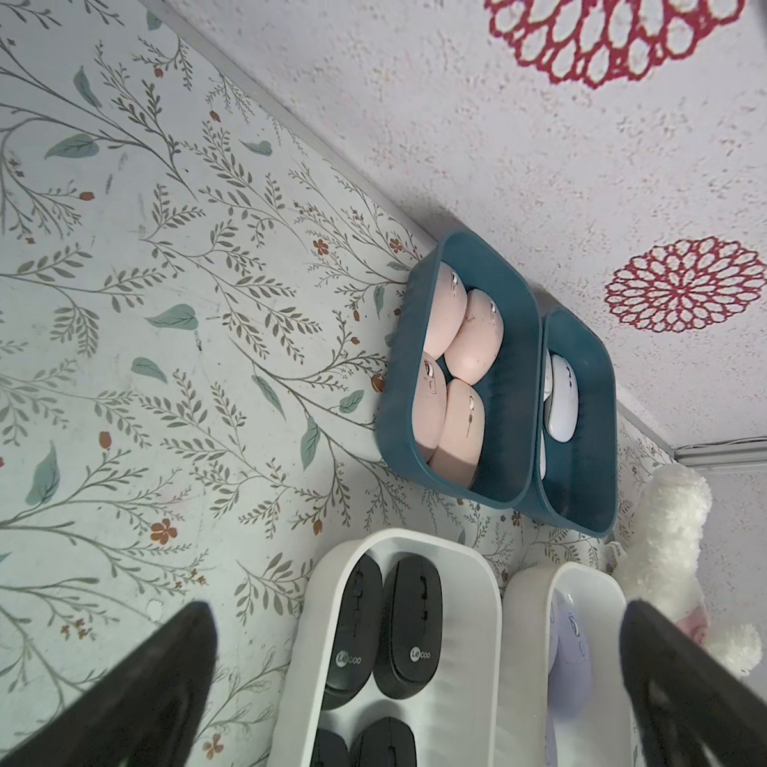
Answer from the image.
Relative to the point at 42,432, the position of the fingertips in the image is lower.
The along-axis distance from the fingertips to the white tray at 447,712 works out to 5.6 inches.
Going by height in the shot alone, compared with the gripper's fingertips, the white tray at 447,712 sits lower.
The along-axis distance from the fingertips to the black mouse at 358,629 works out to 5.3 inches.
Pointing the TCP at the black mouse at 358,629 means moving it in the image down.
